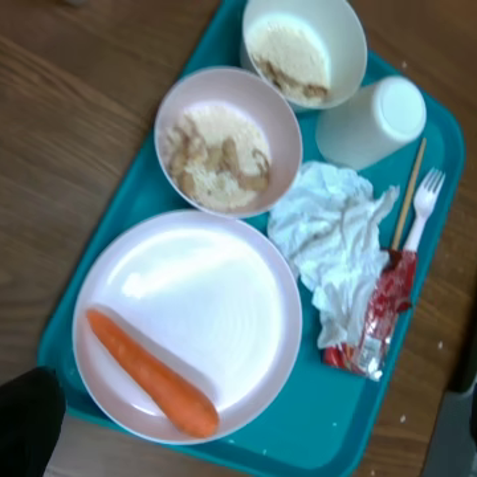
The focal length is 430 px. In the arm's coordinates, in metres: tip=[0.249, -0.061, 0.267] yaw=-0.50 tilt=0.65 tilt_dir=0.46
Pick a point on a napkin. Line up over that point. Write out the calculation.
Napkin: at (327, 216)
Going straight down, the gripper lands at: (130, 301)
Offset right in the picture ≈ 0.166 m
Offset up in the picture ≈ 0.074 m
Picture right, in the arm's axes = (cos(yaw), sin(yaw)) = (cos(-0.50), sin(-0.50)) = (0.878, -0.479)
Picture up, in the arm's axes = (-sin(yaw), cos(yaw)) = (0.479, 0.878)
Move = offset right × picture right + offset up × picture up = 0.166 × (0.878, -0.479) + 0.074 × (0.479, 0.878) = (0.181, -0.015) m
Goal = tip + move = (0.249, -0.061) + (0.181, -0.015) = (0.430, -0.076) m
Distance to move = √(0.181² + (-0.015)²) = 0.182 m
Lined up to begin with (within 0.02 m)? 0.182 ≥ 0.02, so no
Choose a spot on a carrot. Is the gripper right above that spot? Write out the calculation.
Carrot: at (183, 403)
Going straight down, the gripper lands at: (130, 301)
Offset right in the picture ≈ 0.038 m
Offset up in the picture ≈ -0.076 m
Picture right, in the arm's axes = (cos(yaw), sin(yaw)) = (cos(-0.50), sin(-0.50)) = (0.878, -0.479)
Picture up, in the arm's axes = (-sin(yaw), cos(yaw)) = (0.479, 0.878)
Move = offset right × picture right + offset up × picture up = 0.038 × (0.878, -0.479) + (-0.076) × (0.479, 0.878) = (-0.003, -0.085) m
Goal = tip + move = (0.249, -0.061) + (-0.003, -0.085) = (0.246, -0.146) m
Distance to move = √((-0.003)² + (-0.085)²) = 0.085 m
Lined up (within 0.02 m)? 0.085 ≥ 0.02, so no
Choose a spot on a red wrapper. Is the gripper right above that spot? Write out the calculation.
Red wrapper: at (361, 358)
Going straight down, the gripper lands at: (130, 301)
Offset right in the picture ≈ 0.197 m
Offset up in the picture ≈ -0.052 m
Picture right, in the arm's axes = (cos(yaw), sin(yaw)) = (cos(-0.50), sin(-0.50)) = (0.878, -0.479)
Picture up, in the arm's axes = (-sin(yaw), cos(yaw)) = (0.479, 0.878)
Move = offset right × picture right + offset up × picture up = 0.197 × (0.878, -0.479) + (-0.052) × (0.479, 0.878) = (0.148, -0.140) m
Goal = tip + move = (0.249, -0.061) + (0.148, -0.140) = (0.397, -0.201) m
Distance to move = √(0.148² + (-0.140)²) = 0.204 m
Lined up (within 0.02 m)? 0.204 ≥ 0.02, so no
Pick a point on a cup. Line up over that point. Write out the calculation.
Cup: at (366, 127)
Going straight down, the gripper lands at: (130, 301)
Offset right in the picture ≈ 0.176 m
Offset up in the picture ≈ 0.145 m
Picture right, in the arm's axes = (cos(yaw), sin(yaw)) = (cos(-0.50), sin(-0.50)) = (0.878, -0.479)
Picture up, in the arm's axes = (-sin(yaw), cos(yaw)) = (0.479, 0.878)
Move = offset right × picture right + offset up × picture up = 0.176 × (0.878, -0.479) + 0.145 × (0.479, 0.878) = (0.224, 0.043) m
Goal = tip + move = (0.249, -0.061) + (0.224, 0.043) = (0.473, -0.018) m
Distance to move = √(0.224² + 0.043²) = 0.228 m
Lined up to begin with (within 0.02 m)? 0.228 ≥ 0.02, so no
